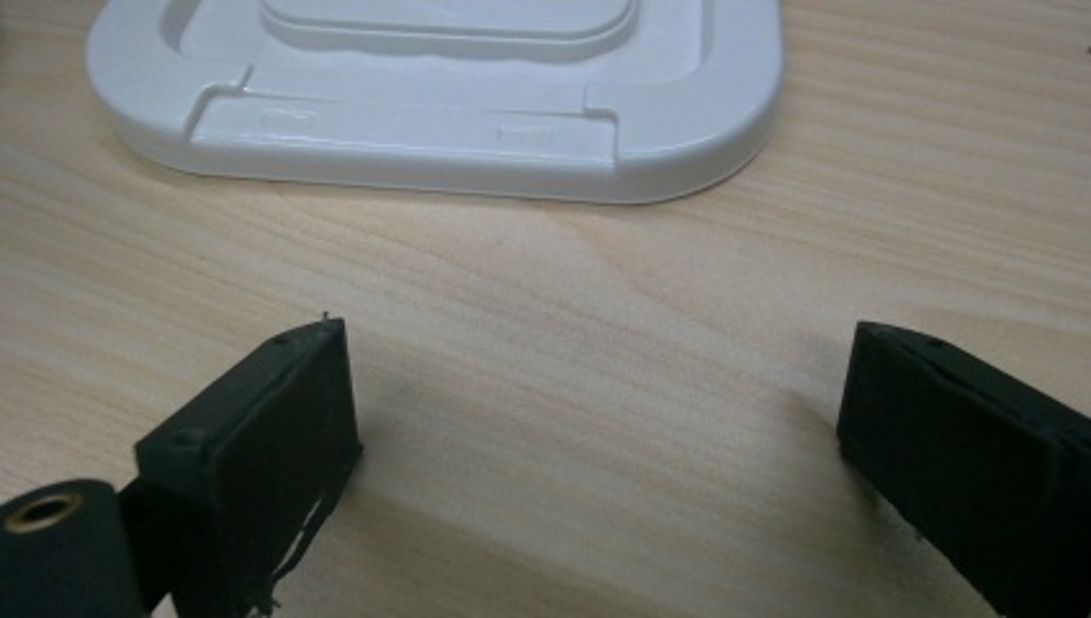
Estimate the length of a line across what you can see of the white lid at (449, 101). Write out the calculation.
Actual size ≈ 14.8 cm
Edge pixels: (104, 101), (773, 101)
Apparent size = 773 - 104 = 669 px
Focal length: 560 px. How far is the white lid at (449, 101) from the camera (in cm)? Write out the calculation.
Distance = focal length · actual size / apparent size = 560 · 14.8 / 669 = 12.4 cm
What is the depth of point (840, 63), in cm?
14.6
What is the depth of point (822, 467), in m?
0.10
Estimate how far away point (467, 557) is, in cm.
9.1
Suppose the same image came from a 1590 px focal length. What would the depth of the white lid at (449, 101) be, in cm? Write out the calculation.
Distance = focal length · actual size / apparent size = 1590 · 14.8 / 669 = 35.2 cm
